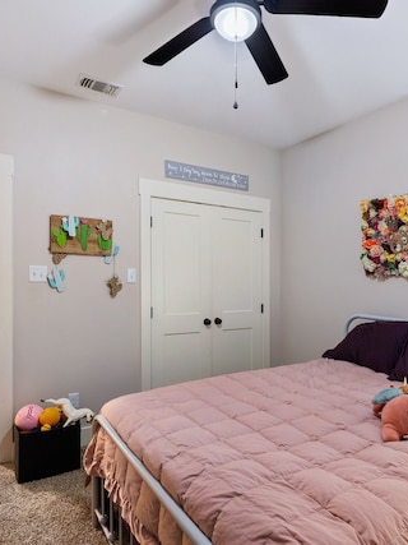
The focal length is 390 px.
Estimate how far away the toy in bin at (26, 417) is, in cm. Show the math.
Edge pixels: (14, 418), (39, 418)
True span ~ 15.8 cm
Apparent span = 39 - 14 = 25 px
Depth = focal length * true span / apparent span = 390 * 15.8 / 25 = 246.5 cm
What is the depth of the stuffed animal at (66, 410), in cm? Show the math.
Edge pixels: (42, 399), (90, 422)
True span ~ 35.8 cm
Apparent span = sqrt((90 - 42)**2 + (422 - 399)**2) = 53 px
Depth = focal length * true span / apparent span = 390 * 35.8 / 53 = 263.4 cm
